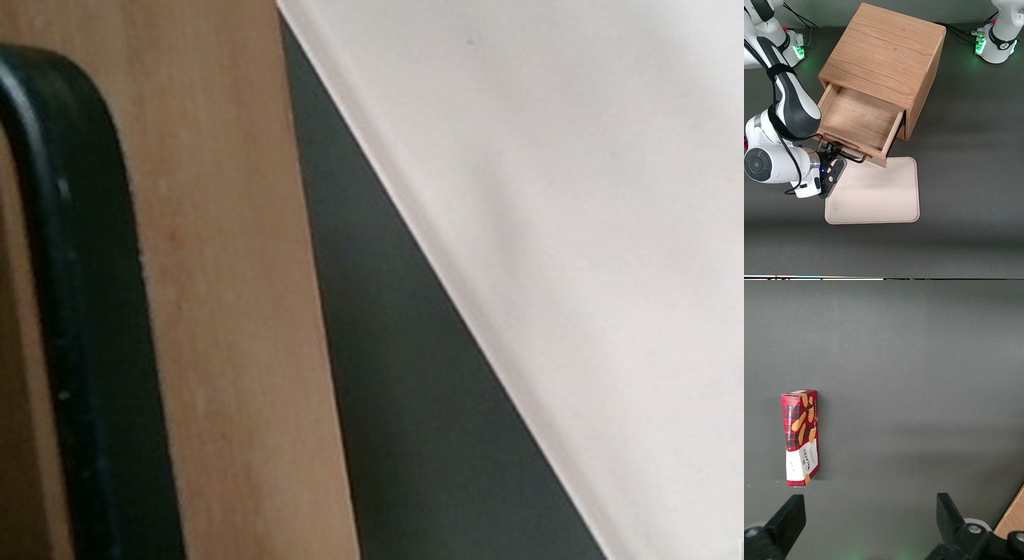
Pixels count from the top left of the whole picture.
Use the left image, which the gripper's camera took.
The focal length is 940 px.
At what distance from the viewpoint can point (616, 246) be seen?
35.4cm

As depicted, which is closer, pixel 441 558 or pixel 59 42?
pixel 59 42

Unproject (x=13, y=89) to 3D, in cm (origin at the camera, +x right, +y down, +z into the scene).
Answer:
(-4.6, -2.5, 12.8)

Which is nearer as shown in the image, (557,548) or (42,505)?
(42,505)

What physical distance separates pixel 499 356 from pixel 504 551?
0.275 ft

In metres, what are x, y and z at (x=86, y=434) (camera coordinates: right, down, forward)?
(-0.035, 0.019, 0.123)

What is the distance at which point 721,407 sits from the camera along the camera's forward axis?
34.1 cm

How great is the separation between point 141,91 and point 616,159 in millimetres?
206

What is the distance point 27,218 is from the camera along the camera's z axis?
126mm

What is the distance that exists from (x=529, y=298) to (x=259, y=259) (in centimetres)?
17.7

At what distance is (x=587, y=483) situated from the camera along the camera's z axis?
369mm

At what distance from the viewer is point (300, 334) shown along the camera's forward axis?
0.741 ft

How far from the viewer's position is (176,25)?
21.1cm

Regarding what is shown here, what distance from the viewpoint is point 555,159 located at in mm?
361

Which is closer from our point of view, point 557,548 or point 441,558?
point 557,548

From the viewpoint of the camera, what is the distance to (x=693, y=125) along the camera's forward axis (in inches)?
13.14

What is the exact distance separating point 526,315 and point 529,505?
80mm
